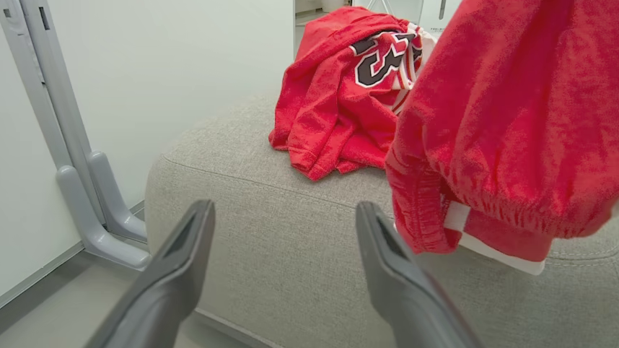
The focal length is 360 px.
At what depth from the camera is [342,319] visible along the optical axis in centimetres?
35.2

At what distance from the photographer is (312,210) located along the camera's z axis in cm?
34.8

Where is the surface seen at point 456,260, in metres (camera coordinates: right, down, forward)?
(0.123, 0.073, 0.304)

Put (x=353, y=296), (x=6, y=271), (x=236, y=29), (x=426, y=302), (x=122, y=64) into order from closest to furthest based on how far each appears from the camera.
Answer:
1. (x=426, y=302)
2. (x=353, y=296)
3. (x=6, y=271)
4. (x=122, y=64)
5. (x=236, y=29)

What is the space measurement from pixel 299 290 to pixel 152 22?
0.667 m

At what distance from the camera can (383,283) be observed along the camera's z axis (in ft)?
0.278

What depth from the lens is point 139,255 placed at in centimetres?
62.4

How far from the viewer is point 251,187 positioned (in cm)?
37.7

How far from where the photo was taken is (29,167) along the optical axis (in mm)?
539

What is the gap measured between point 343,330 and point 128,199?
594mm

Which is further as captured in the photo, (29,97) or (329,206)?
(29,97)

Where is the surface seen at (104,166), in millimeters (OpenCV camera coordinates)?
(-405, -16, 664)

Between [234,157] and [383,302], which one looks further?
[234,157]

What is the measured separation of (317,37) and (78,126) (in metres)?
0.490

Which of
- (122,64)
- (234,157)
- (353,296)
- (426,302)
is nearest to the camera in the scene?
(426,302)

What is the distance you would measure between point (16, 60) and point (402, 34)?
22.07 inches

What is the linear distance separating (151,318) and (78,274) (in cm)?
76.3

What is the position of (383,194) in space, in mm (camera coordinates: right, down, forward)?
(69, 20, 339)

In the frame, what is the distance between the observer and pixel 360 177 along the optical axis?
35.4cm

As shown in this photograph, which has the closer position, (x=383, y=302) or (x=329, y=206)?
(x=383, y=302)

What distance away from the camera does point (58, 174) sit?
584mm

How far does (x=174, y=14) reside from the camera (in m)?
0.791

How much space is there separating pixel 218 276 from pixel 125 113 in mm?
474
